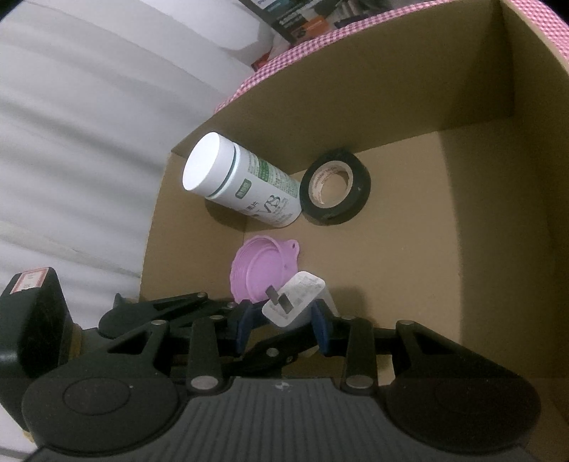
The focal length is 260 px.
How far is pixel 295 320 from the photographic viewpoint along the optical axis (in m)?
0.138

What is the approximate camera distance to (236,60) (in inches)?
41.46

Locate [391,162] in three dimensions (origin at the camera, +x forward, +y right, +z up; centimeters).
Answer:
(20.6, 9.2, 6.8)

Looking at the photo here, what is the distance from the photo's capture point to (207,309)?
18.0 centimetres

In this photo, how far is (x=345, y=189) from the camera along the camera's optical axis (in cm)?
22.8

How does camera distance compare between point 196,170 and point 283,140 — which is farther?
point 283,140

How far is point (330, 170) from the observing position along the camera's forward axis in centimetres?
23.6

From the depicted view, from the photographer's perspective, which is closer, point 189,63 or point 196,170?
point 196,170

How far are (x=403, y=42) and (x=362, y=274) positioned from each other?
0.172 meters

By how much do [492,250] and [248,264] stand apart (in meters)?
0.219

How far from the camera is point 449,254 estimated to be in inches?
6.31

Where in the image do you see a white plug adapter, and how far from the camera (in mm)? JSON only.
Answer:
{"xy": [298, 298], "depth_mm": 144}

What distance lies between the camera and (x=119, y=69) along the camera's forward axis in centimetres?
83.3

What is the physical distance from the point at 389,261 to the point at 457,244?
0.054 meters

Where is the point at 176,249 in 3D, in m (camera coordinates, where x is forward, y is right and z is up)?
(0.240, -0.104, -0.007)

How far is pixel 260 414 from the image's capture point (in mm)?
48

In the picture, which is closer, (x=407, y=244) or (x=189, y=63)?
(x=407, y=244)

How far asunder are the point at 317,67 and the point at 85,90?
3.882ft
